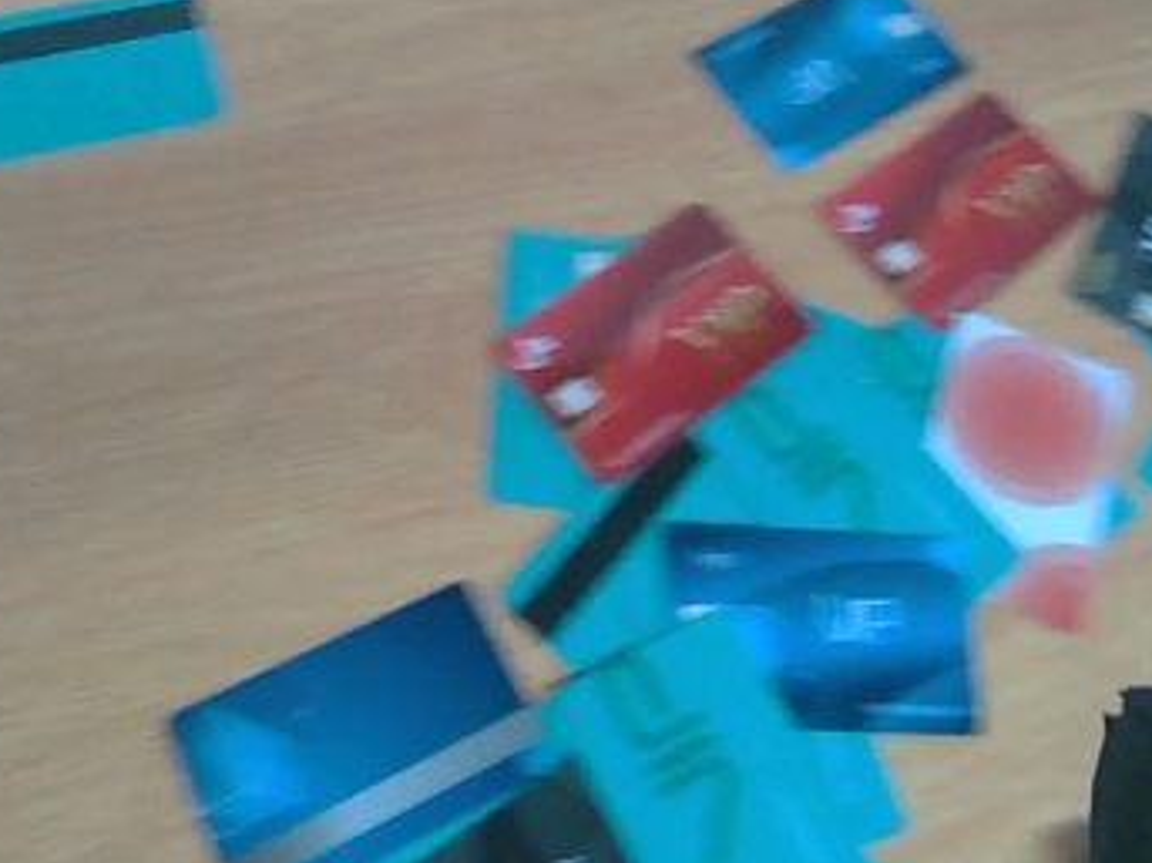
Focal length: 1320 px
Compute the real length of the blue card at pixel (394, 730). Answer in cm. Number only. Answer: 8.3
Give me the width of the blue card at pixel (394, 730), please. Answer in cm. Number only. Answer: 5.1
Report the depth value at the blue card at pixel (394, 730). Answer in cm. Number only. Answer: 33.1
